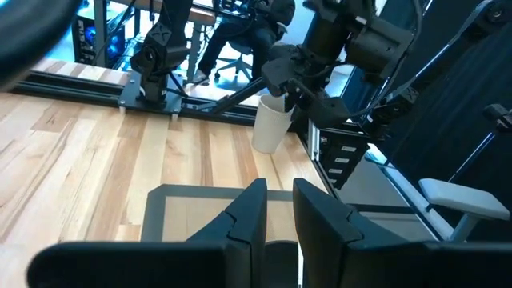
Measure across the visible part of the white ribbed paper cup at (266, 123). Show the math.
Real size ≈ 6.9 cm
Edges: (255, 121), (288, 127)
Size in pixels = sqrt((288 - 255)^2 + (127 - 121)^2) = 34 px
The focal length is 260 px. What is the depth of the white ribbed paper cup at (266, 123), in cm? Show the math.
Distance from the camera = focal length * real size / size in pixels = 260 * 6.9 / 34 = 52.8 cm
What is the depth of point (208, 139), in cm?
56.2
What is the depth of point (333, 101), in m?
0.410
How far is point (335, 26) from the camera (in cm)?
34.4
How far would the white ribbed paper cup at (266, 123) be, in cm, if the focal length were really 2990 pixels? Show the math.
Distance from the camera = focal length * real size / size in pixels = 2990 * 6.9 / 34 = 606.8 cm
